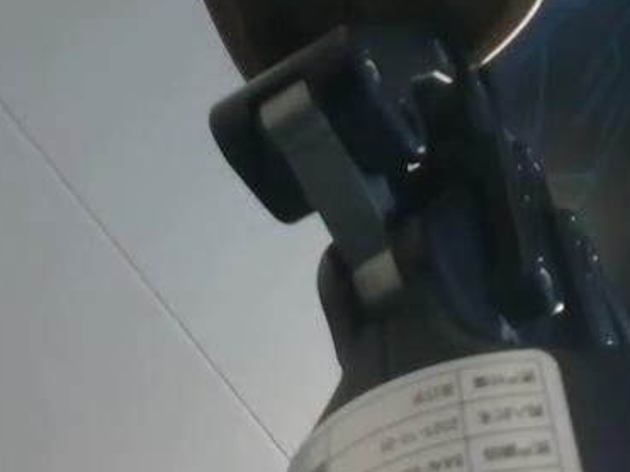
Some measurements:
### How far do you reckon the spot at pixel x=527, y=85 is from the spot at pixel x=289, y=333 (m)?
Roughly 1.72 meters.

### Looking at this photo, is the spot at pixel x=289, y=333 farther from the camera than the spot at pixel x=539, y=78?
No.

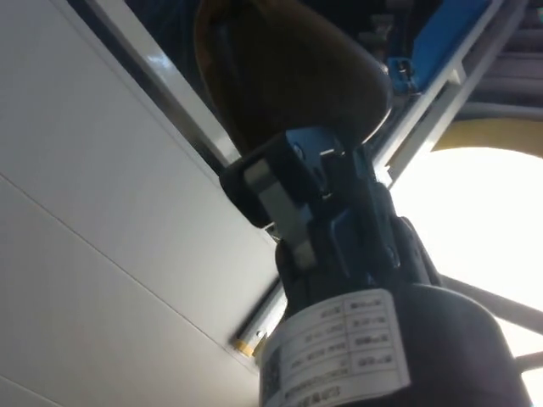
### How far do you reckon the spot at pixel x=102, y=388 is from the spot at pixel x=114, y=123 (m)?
Roughly 0.79 meters.

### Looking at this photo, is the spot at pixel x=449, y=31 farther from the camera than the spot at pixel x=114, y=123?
Yes.

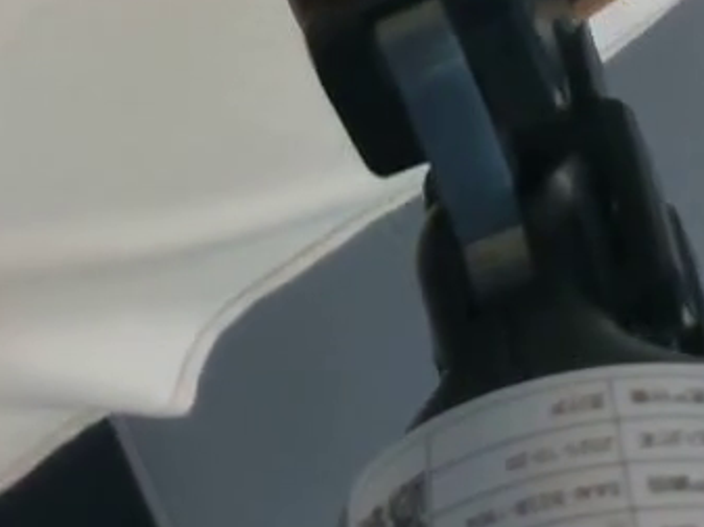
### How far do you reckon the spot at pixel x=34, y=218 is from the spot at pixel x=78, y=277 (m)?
Roughly 0.07 meters.

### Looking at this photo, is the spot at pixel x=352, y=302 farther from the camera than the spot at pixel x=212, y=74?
Yes.

